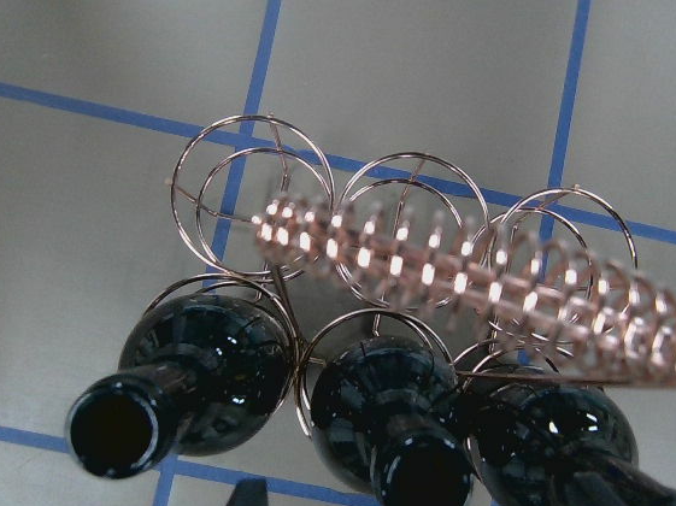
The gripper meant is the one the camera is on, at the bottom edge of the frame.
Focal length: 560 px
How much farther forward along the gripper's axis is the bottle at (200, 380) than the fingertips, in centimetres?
around 3.1 centimetres
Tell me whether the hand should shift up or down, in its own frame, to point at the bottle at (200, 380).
up
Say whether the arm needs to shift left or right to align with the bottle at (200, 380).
left
